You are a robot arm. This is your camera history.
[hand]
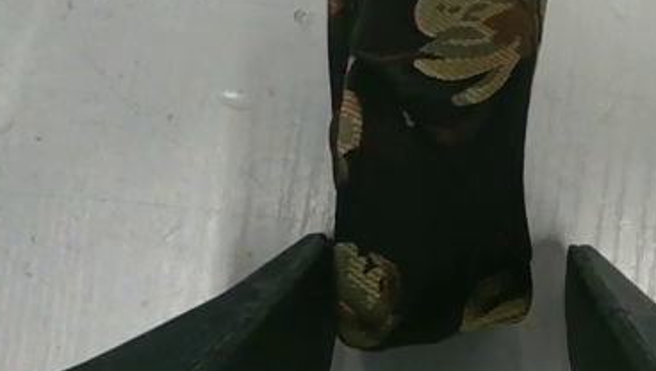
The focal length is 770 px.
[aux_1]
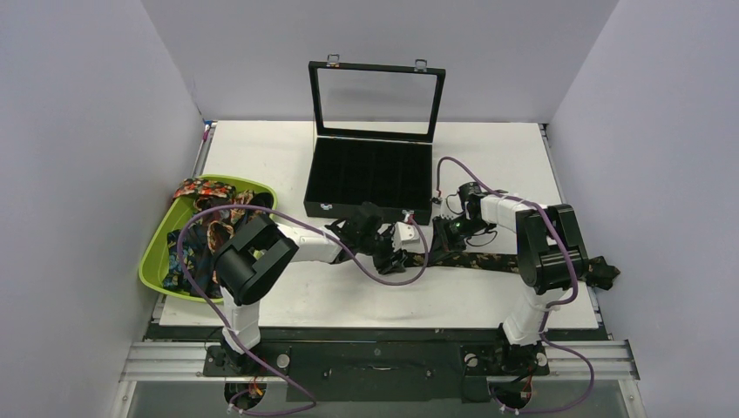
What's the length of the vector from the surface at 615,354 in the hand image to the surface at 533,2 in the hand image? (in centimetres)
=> Estimated: 6.7 cm.
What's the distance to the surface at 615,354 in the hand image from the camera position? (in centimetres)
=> It's roughly 8.6 cm from the lens.
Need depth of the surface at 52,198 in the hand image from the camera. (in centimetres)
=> Close to 16.3 cm.
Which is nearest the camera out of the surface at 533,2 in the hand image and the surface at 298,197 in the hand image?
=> The nearer one is the surface at 533,2 in the hand image.
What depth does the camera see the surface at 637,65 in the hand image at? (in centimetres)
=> About 15.2 cm.
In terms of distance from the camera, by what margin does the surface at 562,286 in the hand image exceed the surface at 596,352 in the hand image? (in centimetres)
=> by 5.2 cm
